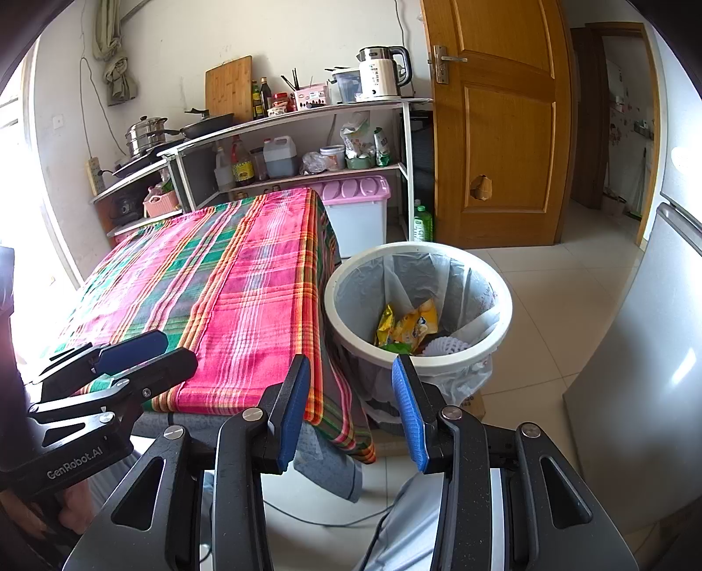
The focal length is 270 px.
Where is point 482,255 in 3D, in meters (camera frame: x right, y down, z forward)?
(0.657, -0.196, 1.208)

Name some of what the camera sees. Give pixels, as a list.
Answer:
- lined bin [417,363]

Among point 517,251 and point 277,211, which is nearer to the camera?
point 277,211

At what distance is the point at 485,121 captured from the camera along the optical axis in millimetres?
865

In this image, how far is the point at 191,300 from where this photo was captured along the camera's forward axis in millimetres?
298

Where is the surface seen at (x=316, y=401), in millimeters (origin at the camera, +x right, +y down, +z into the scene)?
(-24, 78, 189)

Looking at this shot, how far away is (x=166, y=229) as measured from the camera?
0.567 meters

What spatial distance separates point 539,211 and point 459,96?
72.5cm

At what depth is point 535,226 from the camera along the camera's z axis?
1158 mm

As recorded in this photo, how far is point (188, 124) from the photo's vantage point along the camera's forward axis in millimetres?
1158

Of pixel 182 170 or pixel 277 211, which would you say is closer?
pixel 277 211

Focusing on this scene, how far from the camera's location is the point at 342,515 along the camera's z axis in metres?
0.462

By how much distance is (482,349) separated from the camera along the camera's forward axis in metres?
0.245

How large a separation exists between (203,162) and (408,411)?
1.514 metres

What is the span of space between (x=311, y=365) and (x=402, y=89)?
1.482 metres

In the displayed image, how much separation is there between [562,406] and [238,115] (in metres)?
1.831

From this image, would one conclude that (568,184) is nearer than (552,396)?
No

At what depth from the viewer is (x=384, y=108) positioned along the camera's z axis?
2.994ft
